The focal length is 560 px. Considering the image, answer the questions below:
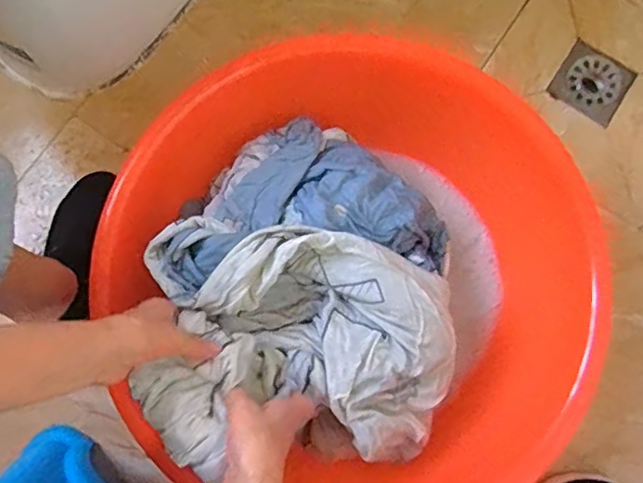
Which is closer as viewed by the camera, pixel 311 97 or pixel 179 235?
pixel 179 235

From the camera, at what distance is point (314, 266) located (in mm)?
574

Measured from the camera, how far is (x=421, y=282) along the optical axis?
599 millimetres

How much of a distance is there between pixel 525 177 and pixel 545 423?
271 mm

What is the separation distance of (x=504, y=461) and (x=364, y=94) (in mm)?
438

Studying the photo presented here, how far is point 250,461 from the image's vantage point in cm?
42.7

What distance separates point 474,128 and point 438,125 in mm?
47

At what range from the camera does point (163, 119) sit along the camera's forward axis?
617 mm

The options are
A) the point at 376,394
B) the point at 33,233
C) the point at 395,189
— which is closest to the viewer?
the point at 376,394

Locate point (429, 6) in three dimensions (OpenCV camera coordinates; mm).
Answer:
(159, -345, 827)

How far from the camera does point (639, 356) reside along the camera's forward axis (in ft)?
2.362

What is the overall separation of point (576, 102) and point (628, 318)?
31.5 centimetres

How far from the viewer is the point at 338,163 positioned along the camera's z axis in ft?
2.101

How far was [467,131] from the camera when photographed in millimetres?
685

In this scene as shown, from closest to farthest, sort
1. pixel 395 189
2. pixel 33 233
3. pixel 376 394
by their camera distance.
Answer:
1. pixel 376 394
2. pixel 395 189
3. pixel 33 233

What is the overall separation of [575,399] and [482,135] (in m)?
0.313

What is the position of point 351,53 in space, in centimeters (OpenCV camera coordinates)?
(3.4, -21.7, 65.0)

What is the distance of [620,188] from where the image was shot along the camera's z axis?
77.8 cm

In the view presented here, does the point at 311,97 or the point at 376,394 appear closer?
the point at 376,394

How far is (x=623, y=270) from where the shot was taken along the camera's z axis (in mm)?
746

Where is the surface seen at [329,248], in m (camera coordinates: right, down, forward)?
(0.008, 0.007, 0.568)

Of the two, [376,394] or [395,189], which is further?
[395,189]

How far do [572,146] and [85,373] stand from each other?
689 mm
